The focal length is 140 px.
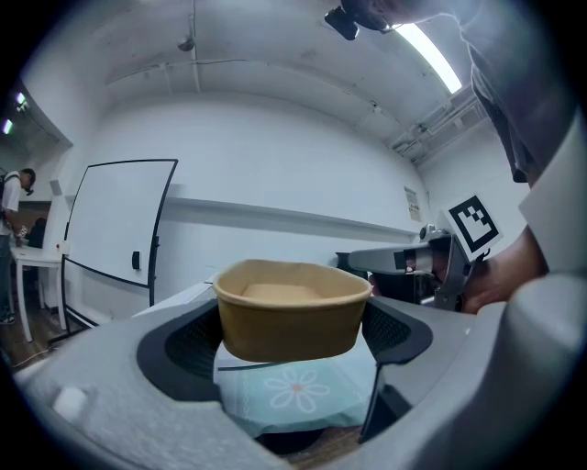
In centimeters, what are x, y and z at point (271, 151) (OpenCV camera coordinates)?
(-21.9, -81.4, 123.9)

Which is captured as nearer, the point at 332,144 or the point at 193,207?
the point at 193,207

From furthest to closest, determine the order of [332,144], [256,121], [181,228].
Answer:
[332,144] → [256,121] → [181,228]

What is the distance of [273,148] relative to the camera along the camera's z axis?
125.6 cm

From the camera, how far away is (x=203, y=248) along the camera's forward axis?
1.021m

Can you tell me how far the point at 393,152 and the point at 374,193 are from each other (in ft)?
4.594

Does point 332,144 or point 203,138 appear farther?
point 332,144

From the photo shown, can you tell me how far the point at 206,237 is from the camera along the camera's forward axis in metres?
1.047

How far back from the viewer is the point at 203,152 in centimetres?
103.0

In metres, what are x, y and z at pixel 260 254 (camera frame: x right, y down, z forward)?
(-0.275, 0.182, 1.154)

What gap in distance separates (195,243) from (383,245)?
6.852ft

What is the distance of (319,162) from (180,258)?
5.304 feet

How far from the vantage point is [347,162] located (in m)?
1.536

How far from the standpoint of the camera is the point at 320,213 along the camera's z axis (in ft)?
4.111

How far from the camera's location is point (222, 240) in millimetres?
1082

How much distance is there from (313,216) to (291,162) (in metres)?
0.573

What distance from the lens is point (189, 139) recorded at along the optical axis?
1.005m

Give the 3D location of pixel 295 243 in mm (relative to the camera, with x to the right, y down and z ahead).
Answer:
(24, 95, 1270)

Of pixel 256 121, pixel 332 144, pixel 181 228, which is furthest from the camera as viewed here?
pixel 332 144

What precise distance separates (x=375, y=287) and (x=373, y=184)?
1842 mm

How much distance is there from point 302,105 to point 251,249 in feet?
6.799

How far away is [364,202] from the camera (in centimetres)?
147.8

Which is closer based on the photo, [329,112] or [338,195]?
[338,195]
